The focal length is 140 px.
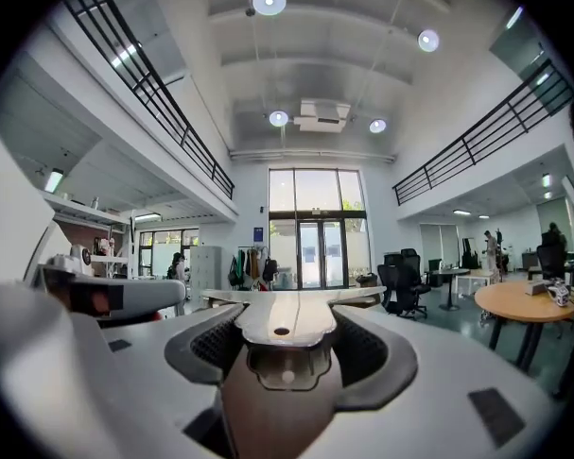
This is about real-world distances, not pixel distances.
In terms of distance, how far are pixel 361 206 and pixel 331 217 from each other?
1364 mm

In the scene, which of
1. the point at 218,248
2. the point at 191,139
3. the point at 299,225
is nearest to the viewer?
the point at 191,139

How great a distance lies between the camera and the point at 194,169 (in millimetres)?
2205

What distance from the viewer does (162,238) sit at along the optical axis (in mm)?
4571

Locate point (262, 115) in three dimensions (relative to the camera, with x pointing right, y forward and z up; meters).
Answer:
(-0.833, 4.177, 3.923)

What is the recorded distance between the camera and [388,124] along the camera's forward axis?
13.767 feet

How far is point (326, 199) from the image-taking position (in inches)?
200.83

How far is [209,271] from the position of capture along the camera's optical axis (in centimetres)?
381.0

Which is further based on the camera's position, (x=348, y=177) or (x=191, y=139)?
(x=348, y=177)

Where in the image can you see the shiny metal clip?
[285, 323]

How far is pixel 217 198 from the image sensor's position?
3296 mm

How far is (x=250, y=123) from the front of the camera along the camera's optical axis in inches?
172.36

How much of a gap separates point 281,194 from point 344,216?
2.425 meters

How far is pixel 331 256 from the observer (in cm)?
473.4

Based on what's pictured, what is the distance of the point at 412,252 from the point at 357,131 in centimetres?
506.0

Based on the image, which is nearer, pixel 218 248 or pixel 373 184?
pixel 218 248

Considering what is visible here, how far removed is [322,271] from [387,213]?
323.9 cm

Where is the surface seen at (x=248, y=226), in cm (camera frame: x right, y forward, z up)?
(-125.6, 454.1, 11.0)
